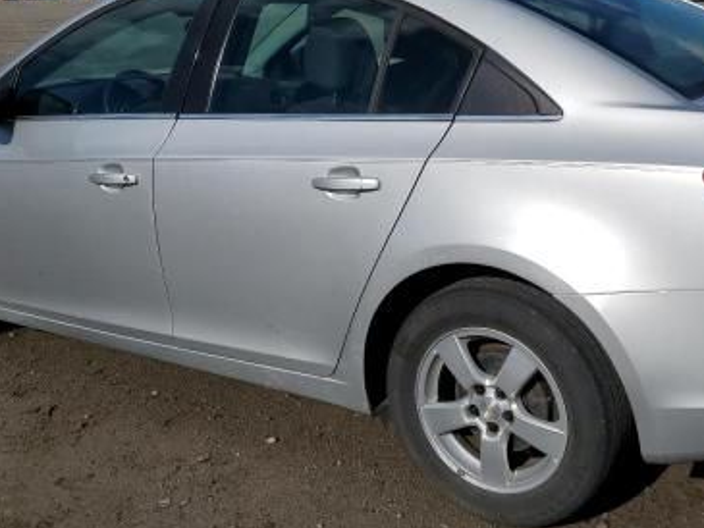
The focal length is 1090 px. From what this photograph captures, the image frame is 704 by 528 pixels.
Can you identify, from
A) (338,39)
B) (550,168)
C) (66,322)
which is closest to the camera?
(550,168)

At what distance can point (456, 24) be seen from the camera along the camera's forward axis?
3131 mm

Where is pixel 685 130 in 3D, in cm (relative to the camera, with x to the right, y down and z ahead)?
(85, -34, 270)

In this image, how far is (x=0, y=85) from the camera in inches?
168

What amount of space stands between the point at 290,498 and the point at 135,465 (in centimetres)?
60

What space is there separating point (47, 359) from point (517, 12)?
2.59 meters

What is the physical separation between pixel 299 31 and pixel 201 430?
144cm

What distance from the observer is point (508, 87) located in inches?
118

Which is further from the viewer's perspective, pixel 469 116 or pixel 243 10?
pixel 243 10

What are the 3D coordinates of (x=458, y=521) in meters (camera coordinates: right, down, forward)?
(0.31, 0.76, 3.19)

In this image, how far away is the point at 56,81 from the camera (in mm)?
4177

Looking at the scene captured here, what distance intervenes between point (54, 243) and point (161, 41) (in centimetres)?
83

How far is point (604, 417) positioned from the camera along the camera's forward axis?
9.23ft

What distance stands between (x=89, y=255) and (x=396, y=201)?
136 cm

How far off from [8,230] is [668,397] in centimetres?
259

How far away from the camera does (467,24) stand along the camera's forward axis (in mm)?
3111

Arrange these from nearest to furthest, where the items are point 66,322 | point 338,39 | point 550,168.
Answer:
point 550,168
point 338,39
point 66,322

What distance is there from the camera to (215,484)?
139 inches

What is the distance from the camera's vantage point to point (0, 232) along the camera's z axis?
13.8 ft

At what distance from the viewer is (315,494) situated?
342 cm

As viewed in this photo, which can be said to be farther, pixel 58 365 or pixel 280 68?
pixel 58 365

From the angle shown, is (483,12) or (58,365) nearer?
(483,12)

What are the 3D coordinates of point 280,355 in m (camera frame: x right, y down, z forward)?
(-0.22, 0.29, 3.47)
